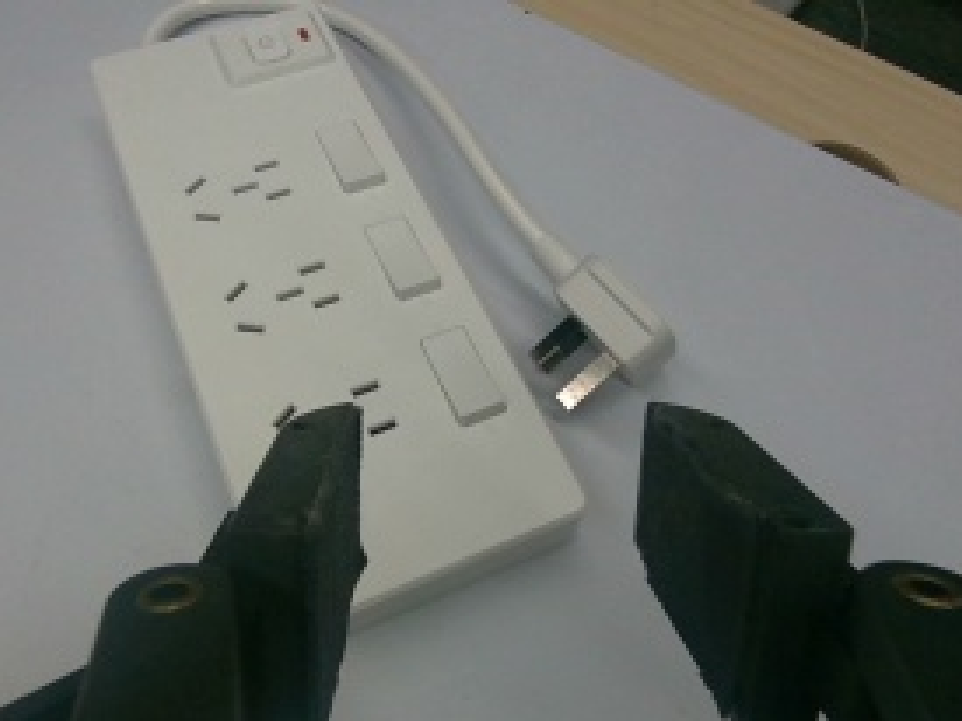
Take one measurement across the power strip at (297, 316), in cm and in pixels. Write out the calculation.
Actual size: about 8.5 cm
Edge pixels: (189, 370), (446, 242)
Apparent size = sqrt((446 - 189)^2 + (370 - 242)^2) = 287 px
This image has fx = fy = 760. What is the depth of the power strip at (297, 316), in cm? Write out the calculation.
Depth = focal length * actual size / apparent size = 760 * 8.5 / 287 = 22.5 cm
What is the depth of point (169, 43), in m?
0.268
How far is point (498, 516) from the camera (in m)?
0.196
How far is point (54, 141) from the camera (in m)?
0.280
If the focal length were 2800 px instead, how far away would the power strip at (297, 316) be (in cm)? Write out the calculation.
Depth = focal length * actual size / apparent size = 2800 * 8.5 / 287 = 82.9 cm
